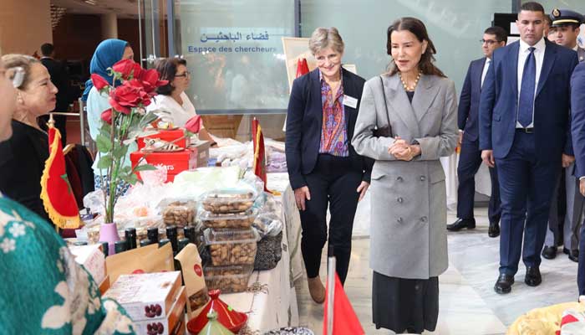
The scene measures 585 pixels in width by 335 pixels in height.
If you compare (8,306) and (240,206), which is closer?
(8,306)

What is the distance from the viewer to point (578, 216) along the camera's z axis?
420 cm

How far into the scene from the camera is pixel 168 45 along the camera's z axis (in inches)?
235

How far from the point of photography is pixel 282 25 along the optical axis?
6074 millimetres

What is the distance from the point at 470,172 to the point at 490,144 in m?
1.19

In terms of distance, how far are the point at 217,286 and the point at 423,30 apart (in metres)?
1.51

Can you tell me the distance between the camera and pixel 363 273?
13.1ft

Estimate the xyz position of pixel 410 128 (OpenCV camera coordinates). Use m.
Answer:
(0.51, -0.17, 2.56)

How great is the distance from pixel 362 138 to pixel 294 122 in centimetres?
55

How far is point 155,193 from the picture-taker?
208cm

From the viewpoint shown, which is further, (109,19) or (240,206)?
(109,19)

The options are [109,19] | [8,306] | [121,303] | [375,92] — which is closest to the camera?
[8,306]

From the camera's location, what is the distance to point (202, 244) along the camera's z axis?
1663mm

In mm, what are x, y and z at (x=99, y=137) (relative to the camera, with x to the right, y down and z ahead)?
(-535, -82, 1647)

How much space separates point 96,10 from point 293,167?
1642 centimetres

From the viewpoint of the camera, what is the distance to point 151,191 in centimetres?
209

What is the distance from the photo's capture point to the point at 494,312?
10.8 feet

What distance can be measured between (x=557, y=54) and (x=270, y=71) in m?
3.22

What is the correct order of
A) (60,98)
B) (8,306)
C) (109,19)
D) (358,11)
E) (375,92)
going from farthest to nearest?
(109,19) → (60,98) → (358,11) → (375,92) → (8,306)

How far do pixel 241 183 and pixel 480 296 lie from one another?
2165 millimetres

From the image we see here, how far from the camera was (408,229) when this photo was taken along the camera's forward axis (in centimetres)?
260

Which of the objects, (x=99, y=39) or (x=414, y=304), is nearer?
(x=414, y=304)

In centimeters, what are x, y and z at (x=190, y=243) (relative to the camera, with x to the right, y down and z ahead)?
(-26, 19, 152)
